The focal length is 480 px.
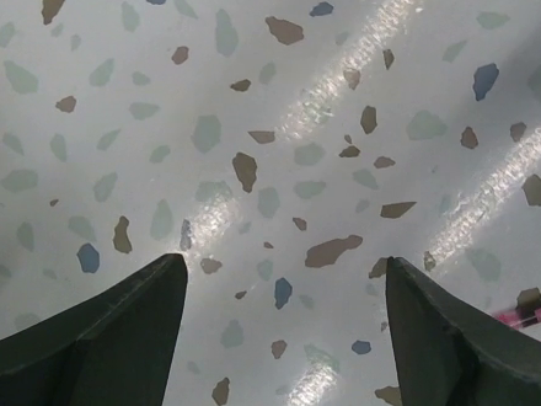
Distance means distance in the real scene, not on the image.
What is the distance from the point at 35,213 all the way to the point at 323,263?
0.16m

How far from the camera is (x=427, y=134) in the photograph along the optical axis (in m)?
0.23

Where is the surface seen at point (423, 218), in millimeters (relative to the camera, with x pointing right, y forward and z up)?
(78, 238, -8)

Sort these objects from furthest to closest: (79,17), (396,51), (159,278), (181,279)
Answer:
(79,17), (396,51), (181,279), (159,278)

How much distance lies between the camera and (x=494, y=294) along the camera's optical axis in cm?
23.6

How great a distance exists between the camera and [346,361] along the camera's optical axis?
248mm

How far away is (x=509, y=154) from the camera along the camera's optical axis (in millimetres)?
231

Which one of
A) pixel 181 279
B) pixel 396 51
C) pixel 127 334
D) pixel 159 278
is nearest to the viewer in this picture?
pixel 127 334

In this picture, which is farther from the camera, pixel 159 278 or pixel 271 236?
pixel 271 236

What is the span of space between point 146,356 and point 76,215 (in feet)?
0.55

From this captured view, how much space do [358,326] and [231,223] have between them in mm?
84

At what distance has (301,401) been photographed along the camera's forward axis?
0.25 metres

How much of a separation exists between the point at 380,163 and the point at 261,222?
2.68 inches

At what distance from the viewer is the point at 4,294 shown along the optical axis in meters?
0.27

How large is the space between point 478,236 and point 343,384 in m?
0.10

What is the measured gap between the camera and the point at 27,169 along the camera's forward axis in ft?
0.86

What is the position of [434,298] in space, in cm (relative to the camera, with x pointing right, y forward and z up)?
(3.6, 10.3, -2.1)

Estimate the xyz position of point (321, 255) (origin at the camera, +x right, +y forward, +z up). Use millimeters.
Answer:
(26, 246, -27)

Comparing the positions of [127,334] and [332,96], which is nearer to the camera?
[127,334]

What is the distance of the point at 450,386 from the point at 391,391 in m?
0.18

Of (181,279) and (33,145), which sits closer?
(181,279)

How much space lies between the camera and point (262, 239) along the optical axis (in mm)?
249

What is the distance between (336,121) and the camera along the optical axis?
0.24 meters
